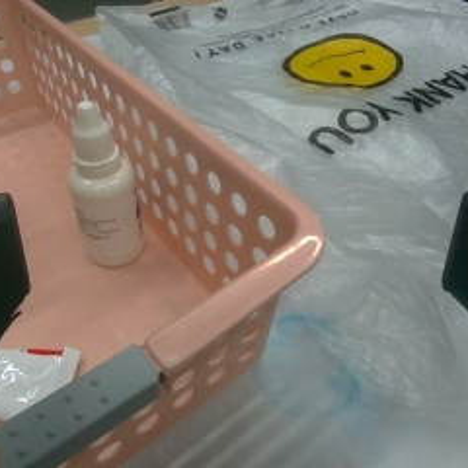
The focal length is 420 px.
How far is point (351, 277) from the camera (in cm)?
21.8
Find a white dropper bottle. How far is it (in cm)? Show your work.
Location: (104, 195)
Opposite edges: (71, 189), (133, 177)
Apparent span = sqrt((133 - 71)^2 + (189 - 177)^2) = 63 px
True span: about 2.7 cm
Depth = focal length * true span / apparent span = 420 * 2.7 / 63 = 18.0 cm
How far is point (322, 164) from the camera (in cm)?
28.2
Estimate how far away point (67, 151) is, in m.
0.289
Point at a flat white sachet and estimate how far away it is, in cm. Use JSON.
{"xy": [22, 377], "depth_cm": 17.5}
